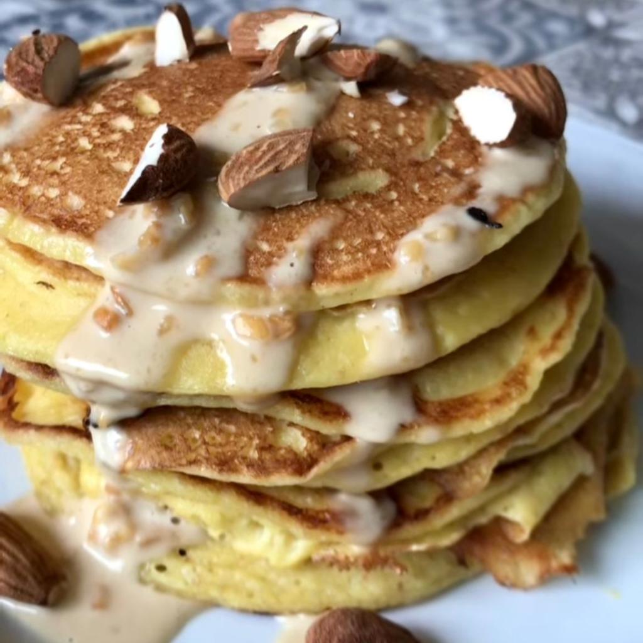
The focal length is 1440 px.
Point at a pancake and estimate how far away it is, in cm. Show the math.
Location: (357, 565)
Opposite edges: (51, 507), (600, 515)
Span in pixels = sqrt((600 - 51)**2 + (515 - 507)**2) = 549 px
Real span ~ 9.6 cm
Distance from the camera = focal length * real span / span in pixels = 1440 * 9.6 / 549 = 25.2 cm
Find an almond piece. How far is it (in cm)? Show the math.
Location: (277, 28)
Opposite edges: (229, 37), (340, 27)
Span in pixels = sqrt((340 - 229)**2 + (37 - 27)**2) = 111 px
Real span ~ 2.0 cm
Distance from the camera = focal length * real span / span in pixels = 1440 * 2.0 / 111 = 25.9 cm
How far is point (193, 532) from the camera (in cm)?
25.0
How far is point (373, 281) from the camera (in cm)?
22.1
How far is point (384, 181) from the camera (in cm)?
23.5
